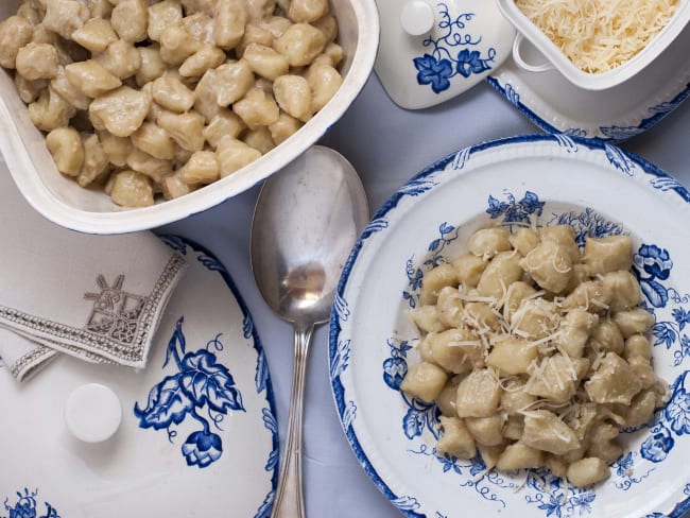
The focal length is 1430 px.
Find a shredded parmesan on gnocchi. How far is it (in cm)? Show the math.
Position in the image: (536, 350)
Edge pixels: (477, 231), (598, 480)
Size in pixels = sqrt((598 - 477)**2 + (480 - 231)**2) = 277 px
Actual size ~ 16.0 cm
Distance from the camera = focal length * actual size / size in pixels = 1430 * 16.0 / 277 = 82.6 cm
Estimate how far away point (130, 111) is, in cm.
78.1
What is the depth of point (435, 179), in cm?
84.5
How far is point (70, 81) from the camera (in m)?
0.783
